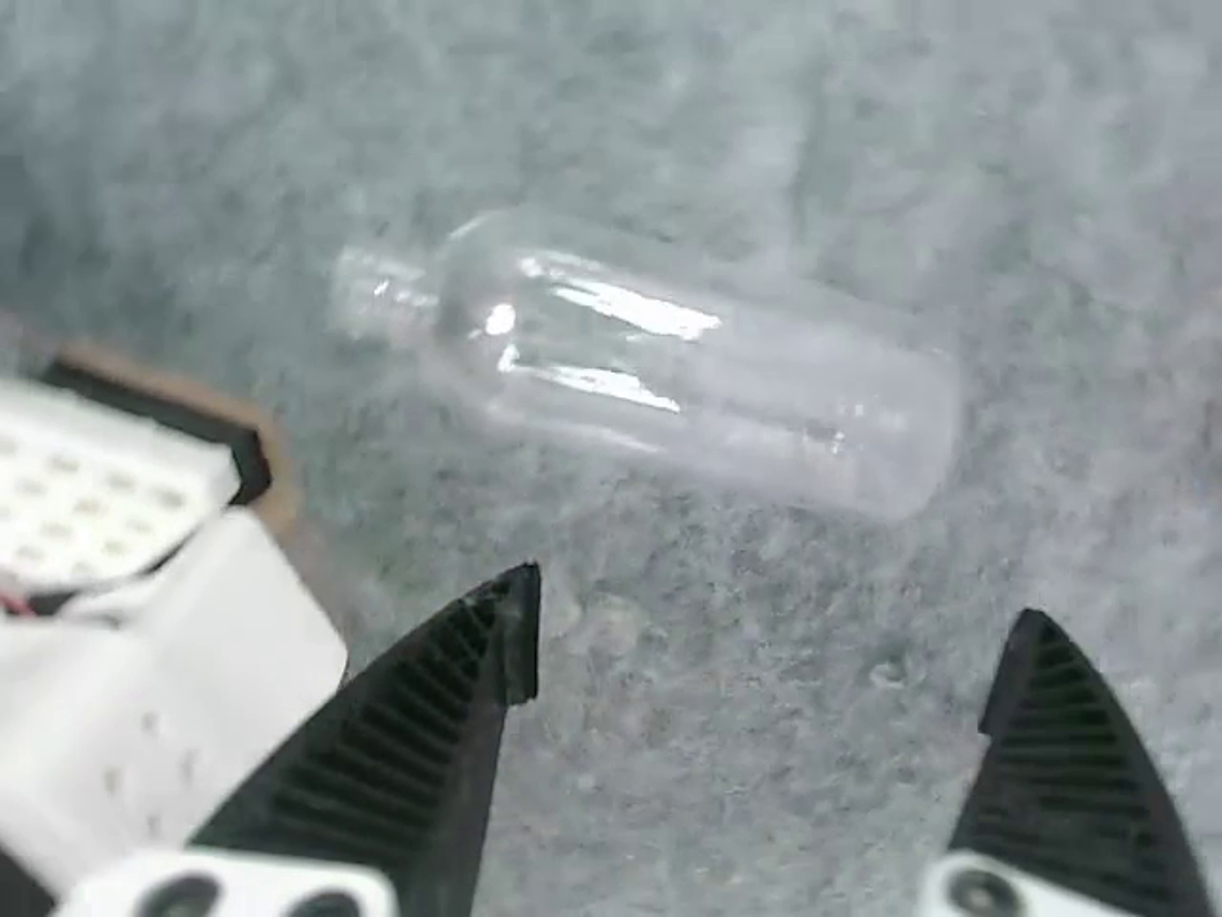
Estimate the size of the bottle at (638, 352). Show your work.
True span ≈ 14.2 cm
Edge pixels: (336, 269), (955, 440)
Span in pixels = √((955 − 336)² + (440 − 269)²) = 642 px
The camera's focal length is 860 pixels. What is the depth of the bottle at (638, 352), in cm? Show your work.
Distance from the camera = focal length × true span ÷ span in pixels = 860 × 14.2 ÷ 642 = 19.0 cm
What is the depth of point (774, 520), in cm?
20.5
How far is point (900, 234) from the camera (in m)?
0.18
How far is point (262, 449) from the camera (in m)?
0.19
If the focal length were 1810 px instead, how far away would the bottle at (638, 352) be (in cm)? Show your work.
Distance from the camera = focal length × true span ÷ span in pixels = 1810 × 14.2 ÷ 642 = 40.0 cm
